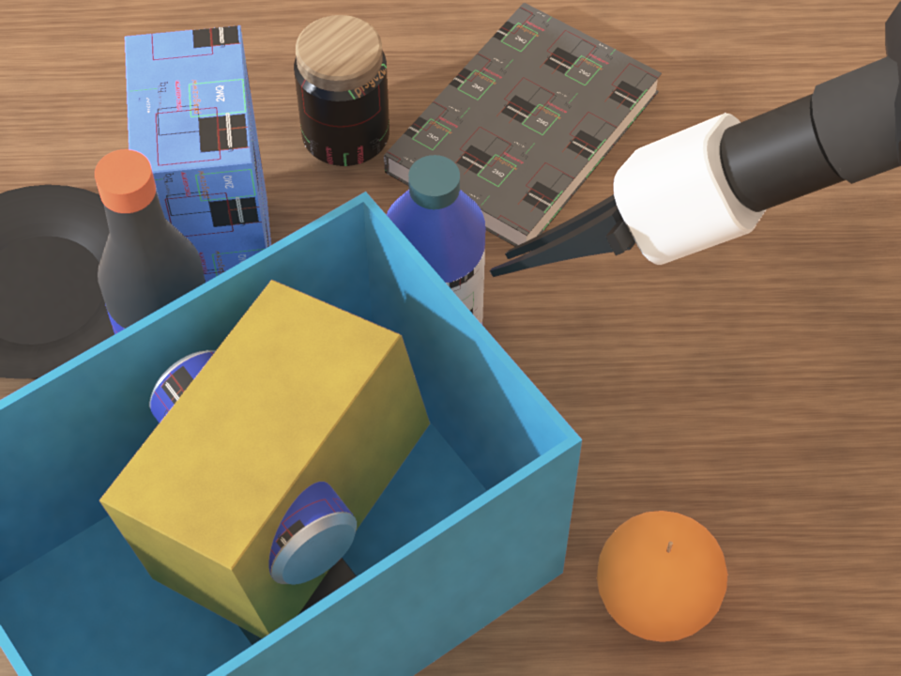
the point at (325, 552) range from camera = 871 millimeters.
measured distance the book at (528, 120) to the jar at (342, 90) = 145 millimeters.
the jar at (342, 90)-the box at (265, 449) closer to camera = The box.
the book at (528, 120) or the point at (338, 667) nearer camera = The point at (338, 667).
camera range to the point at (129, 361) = 920 millimeters.
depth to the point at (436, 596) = 904 millimeters.
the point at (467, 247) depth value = 992 millimeters.
